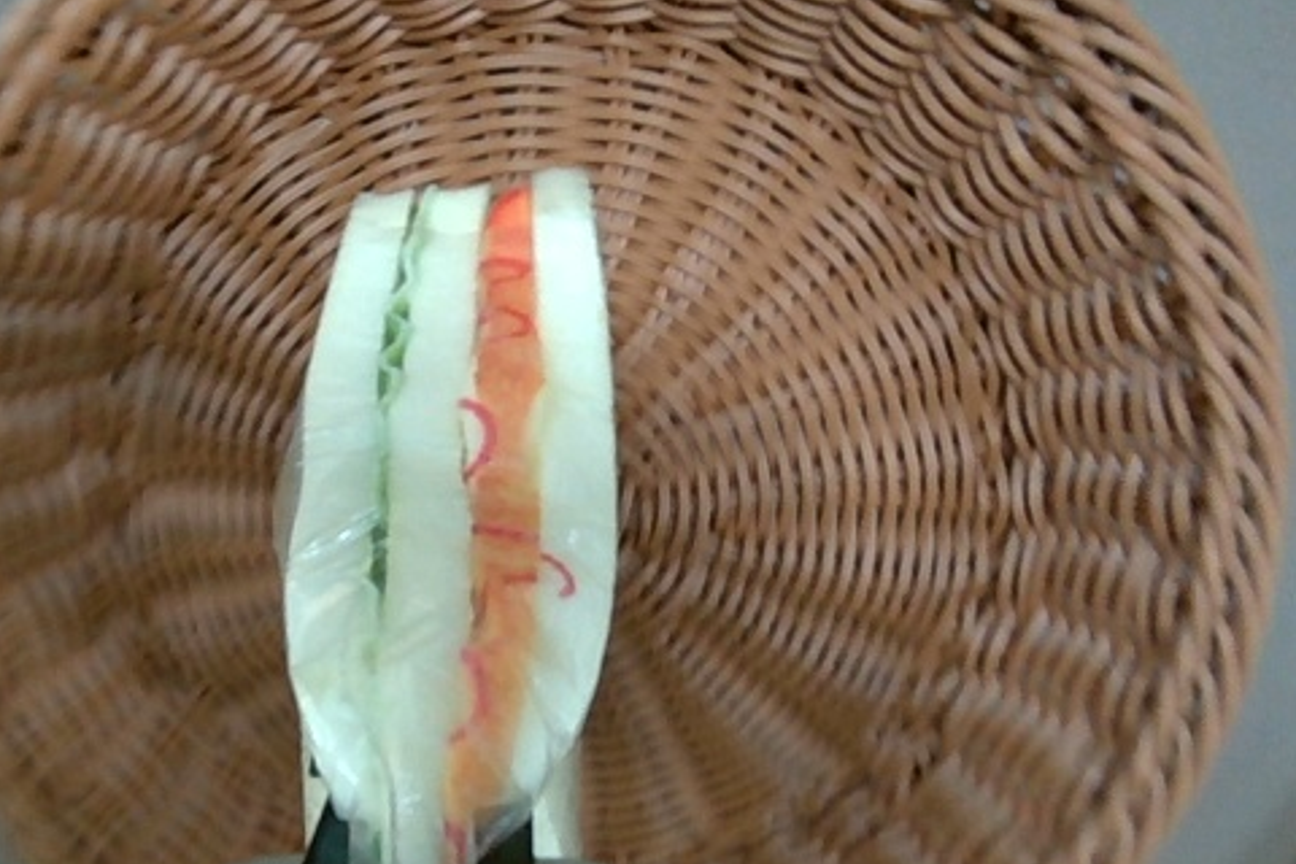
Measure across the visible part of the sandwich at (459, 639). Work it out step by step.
Real size ~ 4.4 cm
Edge pixels: (287, 639), (606, 639)
Size in the image = 606 - 287 = 319 px
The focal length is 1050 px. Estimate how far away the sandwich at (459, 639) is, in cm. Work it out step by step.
Depth = focal length * real size / size in the image = 1050 * 4.4 / 319 = 14.5 cm
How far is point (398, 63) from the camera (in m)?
0.238
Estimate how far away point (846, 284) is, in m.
0.239
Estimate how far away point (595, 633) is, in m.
0.147
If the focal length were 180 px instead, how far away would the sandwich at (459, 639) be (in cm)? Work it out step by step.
Depth = focal length * real size / size in the image = 180 * 4.4 / 319 = 2.5 cm
